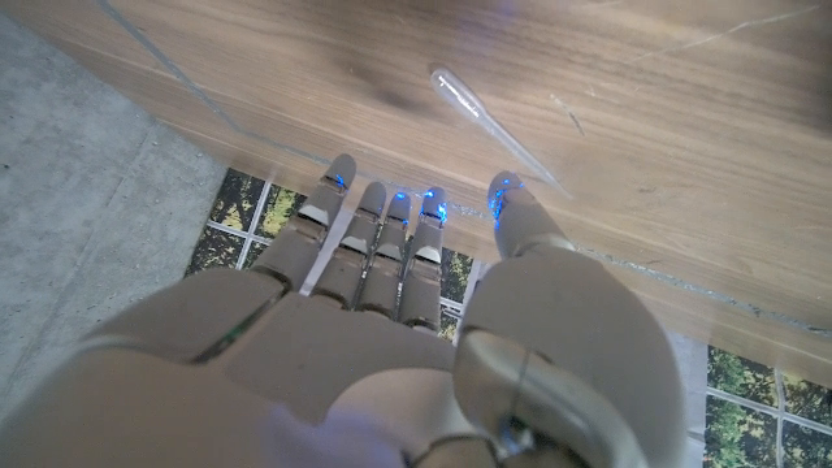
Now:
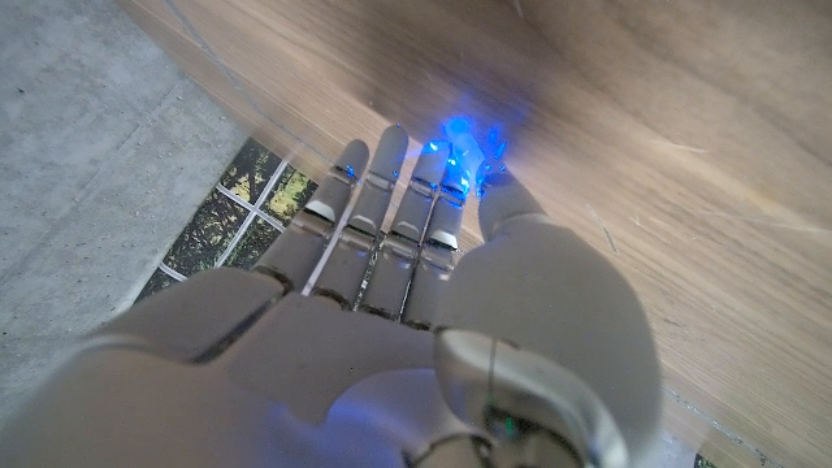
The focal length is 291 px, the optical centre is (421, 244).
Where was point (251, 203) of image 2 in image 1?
[245, 230]
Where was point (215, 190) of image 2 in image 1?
[206, 227]
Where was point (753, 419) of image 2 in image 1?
[735, 267]
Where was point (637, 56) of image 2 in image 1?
out of view
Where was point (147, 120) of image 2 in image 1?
[129, 171]
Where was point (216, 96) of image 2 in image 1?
[191, 132]
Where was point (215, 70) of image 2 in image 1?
[190, 100]
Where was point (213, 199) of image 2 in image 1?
[207, 236]
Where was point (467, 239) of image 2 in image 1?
[453, 187]
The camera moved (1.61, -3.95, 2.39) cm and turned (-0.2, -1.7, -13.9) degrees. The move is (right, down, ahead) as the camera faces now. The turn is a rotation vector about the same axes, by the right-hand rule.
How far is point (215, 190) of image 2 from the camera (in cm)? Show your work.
In image 1: (206, 227)
Lens distortion: small
Without the rotation = (206, 227) rotated by (0.2, 1.7, 13.9) degrees = (229, 177)
Disparity in x = 229 - 215 = 14 px
Pixels from centre = 229 - 421 = -192 px
Depth = (focal length * move right - pixels from centre * move ahead) / disparity = (291 * 1.61 - (-192) * 2.39) / 14 = (468.51 - (-458.88)) / 14 = 927.39 / 14 = 66.2 cm
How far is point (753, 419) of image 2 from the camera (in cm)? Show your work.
In image 1: (735, 267)
Lens distortion: small, but non-square pixels can throw off triangulation
Depth: about 22.4 cm
